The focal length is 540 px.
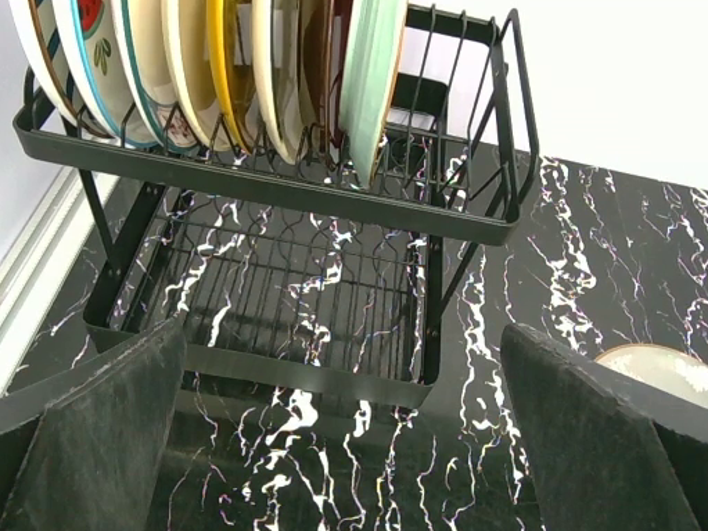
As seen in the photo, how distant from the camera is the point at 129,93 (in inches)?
10.56

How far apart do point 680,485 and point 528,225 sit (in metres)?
0.600

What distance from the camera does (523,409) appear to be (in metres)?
0.133

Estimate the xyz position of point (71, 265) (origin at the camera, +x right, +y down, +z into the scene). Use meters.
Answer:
(-0.270, 0.000, 0.512)

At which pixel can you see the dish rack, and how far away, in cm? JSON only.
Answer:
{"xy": [269, 182], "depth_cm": 27.4}

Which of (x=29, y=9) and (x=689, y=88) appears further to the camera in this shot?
(x=689, y=88)

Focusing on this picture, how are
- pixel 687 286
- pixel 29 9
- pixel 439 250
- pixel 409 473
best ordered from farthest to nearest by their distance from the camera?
1. pixel 687 286
2. pixel 439 250
3. pixel 409 473
4. pixel 29 9

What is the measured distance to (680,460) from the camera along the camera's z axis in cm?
7.0

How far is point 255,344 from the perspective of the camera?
1.608 ft

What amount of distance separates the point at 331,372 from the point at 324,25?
0.252 m

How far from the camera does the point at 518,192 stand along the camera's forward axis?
29.7 centimetres

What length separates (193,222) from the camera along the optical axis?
560mm

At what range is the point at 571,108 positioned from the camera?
26.43 inches

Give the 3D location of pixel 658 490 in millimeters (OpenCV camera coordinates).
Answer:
(43, 32, 75)

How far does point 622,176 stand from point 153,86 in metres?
0.657

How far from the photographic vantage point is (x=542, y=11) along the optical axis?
58.0 centimetres

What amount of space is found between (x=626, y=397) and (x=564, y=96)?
645mm

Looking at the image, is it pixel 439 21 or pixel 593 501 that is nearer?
pixel 593 501
